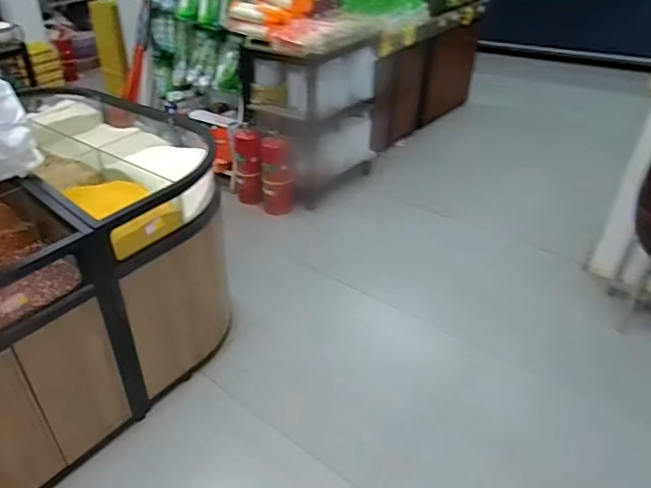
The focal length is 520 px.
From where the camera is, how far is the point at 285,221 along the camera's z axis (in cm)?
283.5

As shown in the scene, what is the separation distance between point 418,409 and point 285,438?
636mm

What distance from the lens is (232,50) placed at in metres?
2.622

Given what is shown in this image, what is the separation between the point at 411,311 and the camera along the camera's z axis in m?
2.673

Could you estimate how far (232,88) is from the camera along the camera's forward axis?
266.7cm

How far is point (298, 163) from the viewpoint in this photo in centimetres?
275.5

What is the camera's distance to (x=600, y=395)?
2142 mm

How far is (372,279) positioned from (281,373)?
934mm

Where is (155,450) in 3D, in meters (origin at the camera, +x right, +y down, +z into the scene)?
(-0.561, 0.681, 1.613)

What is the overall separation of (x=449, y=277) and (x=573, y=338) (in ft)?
1.865

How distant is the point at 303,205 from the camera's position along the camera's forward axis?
278.0cm

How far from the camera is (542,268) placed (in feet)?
7.982

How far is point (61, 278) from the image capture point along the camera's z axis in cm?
134.6

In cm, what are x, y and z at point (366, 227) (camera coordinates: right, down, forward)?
(19.4, -8.4, 277.1)

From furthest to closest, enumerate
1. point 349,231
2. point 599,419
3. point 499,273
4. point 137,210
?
point 349,231 > point 499,273 > point 599,419 > point 137,210

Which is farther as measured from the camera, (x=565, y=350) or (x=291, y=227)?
(x=291, y=227)

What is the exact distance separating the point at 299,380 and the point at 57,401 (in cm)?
89.7

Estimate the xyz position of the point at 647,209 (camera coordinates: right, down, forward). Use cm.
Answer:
(105.7, -11.2, 198.3)

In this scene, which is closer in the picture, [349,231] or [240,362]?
[240,362]

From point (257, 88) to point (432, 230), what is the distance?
3.826ft

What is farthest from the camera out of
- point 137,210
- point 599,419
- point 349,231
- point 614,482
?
point 349,231

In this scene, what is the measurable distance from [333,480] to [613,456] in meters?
1.012

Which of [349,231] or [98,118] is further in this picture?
[349,231]
